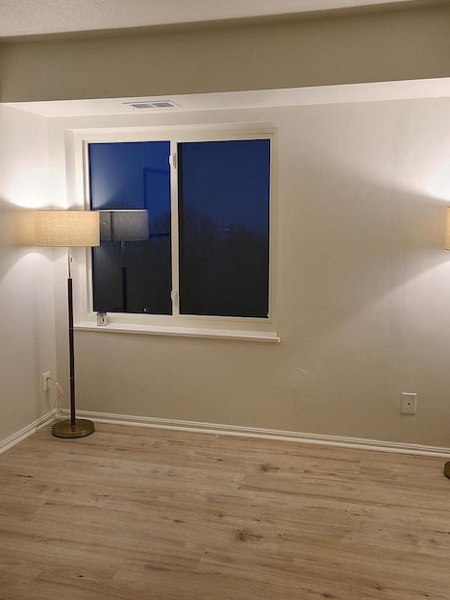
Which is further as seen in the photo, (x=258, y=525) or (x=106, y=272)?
(x=106, y=272)

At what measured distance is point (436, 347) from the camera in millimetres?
3579

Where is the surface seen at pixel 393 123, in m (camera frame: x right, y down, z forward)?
(1.02, -1.07, 3.47)

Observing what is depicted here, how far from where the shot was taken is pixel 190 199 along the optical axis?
4.03m

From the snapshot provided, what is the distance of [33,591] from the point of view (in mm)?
2328

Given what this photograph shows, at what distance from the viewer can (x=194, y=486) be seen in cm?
324

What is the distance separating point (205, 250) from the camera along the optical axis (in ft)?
13.3

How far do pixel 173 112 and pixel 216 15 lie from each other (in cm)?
92

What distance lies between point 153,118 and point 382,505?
276 centimetres

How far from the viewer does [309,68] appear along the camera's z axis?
3.06 meters

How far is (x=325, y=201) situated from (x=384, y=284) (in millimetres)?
638

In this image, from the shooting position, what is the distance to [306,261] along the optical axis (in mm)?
3730

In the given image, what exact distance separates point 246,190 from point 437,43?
4.95 ft

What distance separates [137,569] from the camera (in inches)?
97.6

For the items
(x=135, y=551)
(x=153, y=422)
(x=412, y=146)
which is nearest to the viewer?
(x=135, y=551)

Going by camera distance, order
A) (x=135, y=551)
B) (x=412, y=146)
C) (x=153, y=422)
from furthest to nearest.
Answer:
(x=153, y=422) > (x=412, y=146) > (x=135, y=551)

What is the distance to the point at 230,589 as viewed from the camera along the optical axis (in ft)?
7.72

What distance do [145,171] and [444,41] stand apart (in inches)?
83.3

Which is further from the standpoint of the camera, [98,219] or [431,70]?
[98,219]

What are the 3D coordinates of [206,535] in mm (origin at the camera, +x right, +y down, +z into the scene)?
(-89, 1111, 2748)

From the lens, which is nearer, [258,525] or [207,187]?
[258,525]

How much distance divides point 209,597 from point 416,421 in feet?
6.25

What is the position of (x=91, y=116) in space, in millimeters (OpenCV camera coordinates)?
(-930, -1280, 3988)
